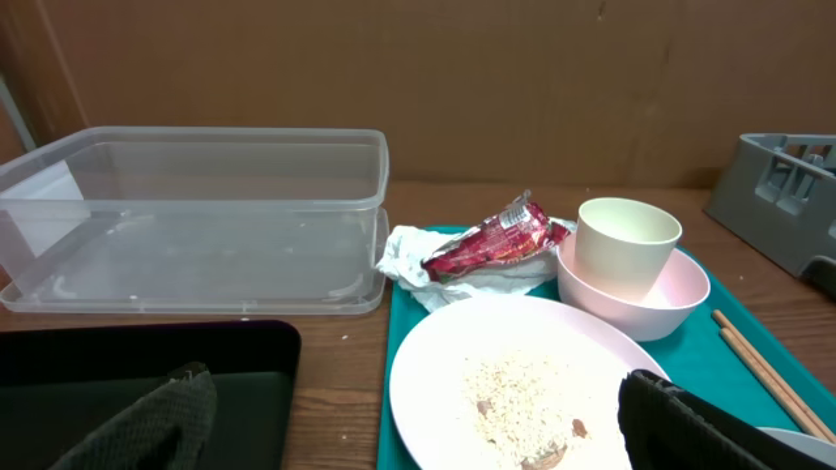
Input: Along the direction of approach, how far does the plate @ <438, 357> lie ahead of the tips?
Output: 17.0 cm
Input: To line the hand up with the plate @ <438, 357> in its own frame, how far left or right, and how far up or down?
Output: 1.3 cm to the right; 14.4 cm down
